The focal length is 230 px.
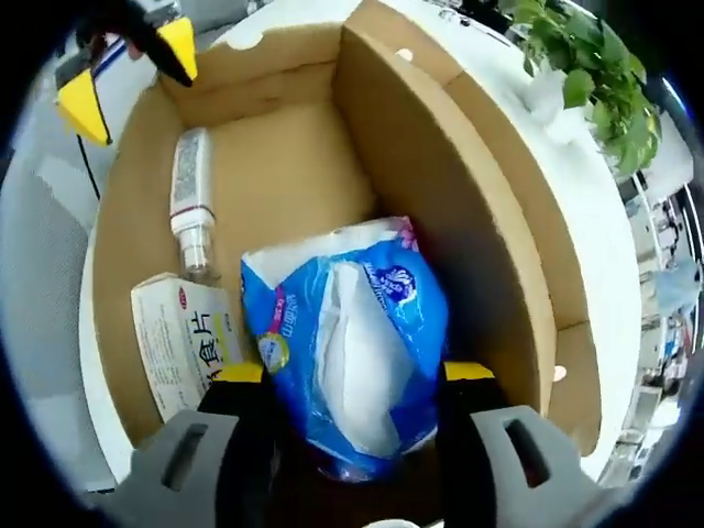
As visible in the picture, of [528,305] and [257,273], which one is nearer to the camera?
[528,305]

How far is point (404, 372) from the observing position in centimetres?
8.4

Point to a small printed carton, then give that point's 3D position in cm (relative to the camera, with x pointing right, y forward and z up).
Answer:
(183, 341), at (-6.6, 6.8, -3.2)

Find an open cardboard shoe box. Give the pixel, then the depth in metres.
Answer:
(440, 187), 0.095 metres

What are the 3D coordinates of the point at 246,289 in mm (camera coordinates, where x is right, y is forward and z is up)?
(-51, 103, -15)

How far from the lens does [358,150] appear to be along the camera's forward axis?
0.564 ft

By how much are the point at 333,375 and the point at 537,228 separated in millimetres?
206

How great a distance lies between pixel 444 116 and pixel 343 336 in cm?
10.9

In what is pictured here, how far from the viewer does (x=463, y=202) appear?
8.4cm

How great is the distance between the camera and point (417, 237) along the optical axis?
12.6cm

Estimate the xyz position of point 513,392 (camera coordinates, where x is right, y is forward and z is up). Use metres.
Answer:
(0.068, 0.069, -0.056)

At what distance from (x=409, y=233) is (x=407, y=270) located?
2.9cm

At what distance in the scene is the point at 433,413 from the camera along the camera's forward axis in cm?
7.5

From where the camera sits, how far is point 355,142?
0.172 metres

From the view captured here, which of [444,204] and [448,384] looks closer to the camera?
[448,384]

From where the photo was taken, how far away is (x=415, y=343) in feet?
0.277

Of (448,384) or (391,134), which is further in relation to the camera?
(391,134)

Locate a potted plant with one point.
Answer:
(594, 66)

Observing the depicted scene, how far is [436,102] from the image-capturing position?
0.091m

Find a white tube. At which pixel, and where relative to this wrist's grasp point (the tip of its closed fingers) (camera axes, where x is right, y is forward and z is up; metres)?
(189, 204), offset (-0.113, -0.013, 0.090)

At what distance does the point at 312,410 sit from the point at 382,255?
70mm
